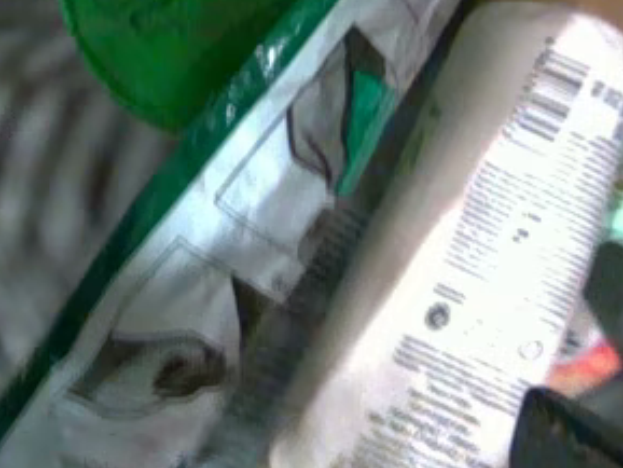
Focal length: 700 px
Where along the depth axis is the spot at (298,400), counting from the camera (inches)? About 7 in from the camera.
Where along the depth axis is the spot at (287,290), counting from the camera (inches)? About 6 in from the camera.
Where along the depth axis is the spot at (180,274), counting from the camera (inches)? About 5 in from the camera.
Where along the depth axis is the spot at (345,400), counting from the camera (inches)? About 7 in from the camera.
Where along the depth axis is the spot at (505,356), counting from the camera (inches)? About 7 in from the camera.
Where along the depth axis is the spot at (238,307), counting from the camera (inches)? About 5 in from the camera.
